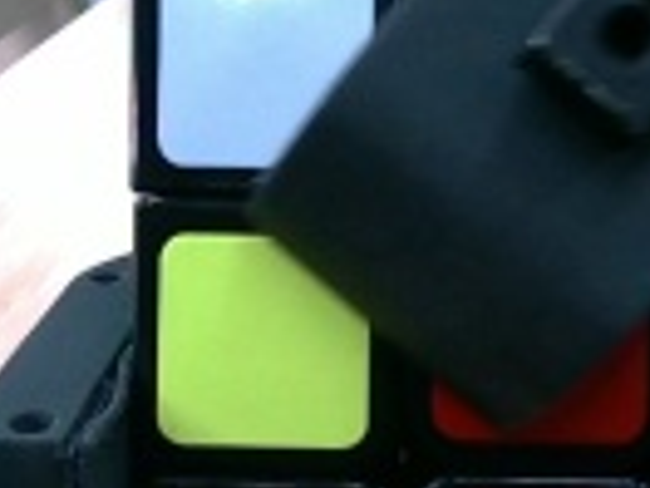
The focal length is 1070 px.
How far into the scene is point (51, 71), counting from the camera? In mm, please. Return JSON.
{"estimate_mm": 562}

From where this photo was taken, how far away is point (553, 110)? In mm, please. Return JSON.
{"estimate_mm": 71}

Could you figure out which of point (120, 61) and point (56, 436) is farther away? Return JSON.
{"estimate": "point (120, 61)"}

What is the direct line distance between point (120, 61) and point (51, 71)? In mm, please. Return JSON.
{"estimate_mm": 45}

How far away does point (563, 165) sit from the point where this was shot? In mm, please. Return JSON.
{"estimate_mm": 71}

Less than 170 mm from the camera: is that where point (199, 189) is? Return JSON.
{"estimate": true}

From this vantage point, how far off is point (647, 441)? In mm, please. Return JSON.
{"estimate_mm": 76}

Measure how far point (553, 110) and point (647, 441) are from each other. In mm, please. Return JSON.
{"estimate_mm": 25}

